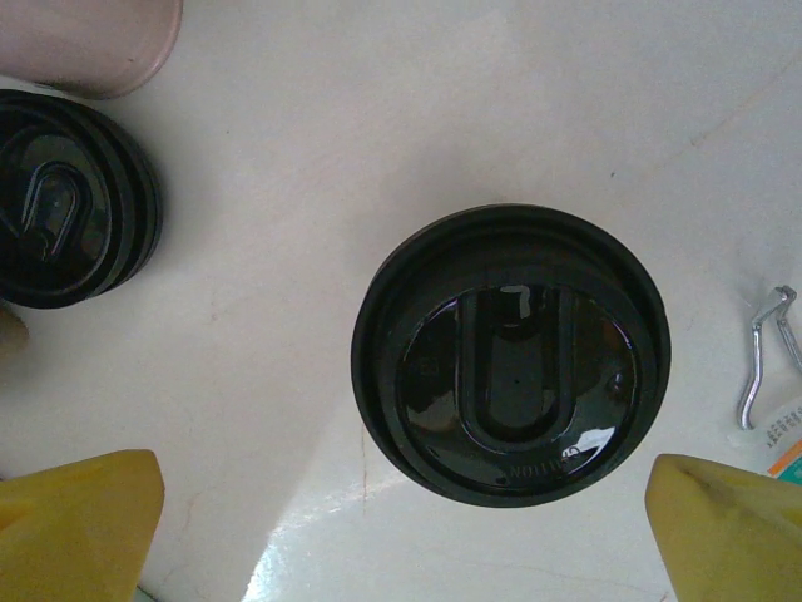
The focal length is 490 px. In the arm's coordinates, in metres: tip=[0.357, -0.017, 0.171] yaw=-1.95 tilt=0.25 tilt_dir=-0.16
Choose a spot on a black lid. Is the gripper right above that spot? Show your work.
Black lid: pixel (510, 354)
Spot straight below the gripper: (412, 399)
Gap right in the picture ≈ 0.024 m
Gap up in the picture ≈ 0.014 m
Picture right, in the arm's axes = (cos(yaw), sin(yaw)) = (cos(-1.95), sin(-1.95)) = (-0.370, -0.929)
Picture up, in the arm's axes = (-sin(yaw), cos(yaw)) = (0.929, -0.370)
Move = gap right × picture right + gap up × picture up = 0.024 × (-0.370, -0.929) + 0.014 × (0.929, -0.370) = (0.004, -0.027) m
New position = tip + move = (0.357, -0.017) + (0.004, -0.027) = (0.361, -0.044) m
Length of the move = √(0.004² + (-0.027)²) = 0.027 m
Lined up (within 0.02 m)? 0.027 ≥ 0.02, so no
